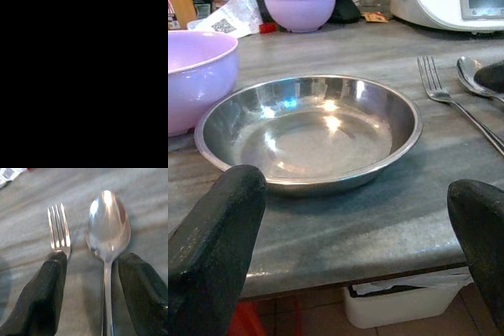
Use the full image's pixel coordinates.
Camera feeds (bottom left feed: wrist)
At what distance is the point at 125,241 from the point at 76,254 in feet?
0.148

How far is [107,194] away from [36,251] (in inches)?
3.81

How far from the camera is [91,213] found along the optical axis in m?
0.133

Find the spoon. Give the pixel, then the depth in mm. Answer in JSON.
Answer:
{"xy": [107, 231], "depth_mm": 126}

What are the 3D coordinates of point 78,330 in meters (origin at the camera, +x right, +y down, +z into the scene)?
(-0.003, 0.052, 0.094)

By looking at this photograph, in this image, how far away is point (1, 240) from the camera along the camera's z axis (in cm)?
21.0

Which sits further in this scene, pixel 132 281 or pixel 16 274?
pixel 16 274

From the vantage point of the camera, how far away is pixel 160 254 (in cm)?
10.3

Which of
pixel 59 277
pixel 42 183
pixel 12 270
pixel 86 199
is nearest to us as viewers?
pixel 59 277

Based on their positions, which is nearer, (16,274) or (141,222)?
(141,222)

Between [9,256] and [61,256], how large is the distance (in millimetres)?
108

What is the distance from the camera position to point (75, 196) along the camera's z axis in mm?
200

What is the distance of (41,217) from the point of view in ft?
0.666

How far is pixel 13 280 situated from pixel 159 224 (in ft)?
0.485

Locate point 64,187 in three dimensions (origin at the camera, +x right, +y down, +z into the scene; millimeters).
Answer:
(-32, -109, 234)

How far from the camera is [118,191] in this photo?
0.548 feet

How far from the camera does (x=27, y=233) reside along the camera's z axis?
0.627ft

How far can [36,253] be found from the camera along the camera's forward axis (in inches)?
6.19
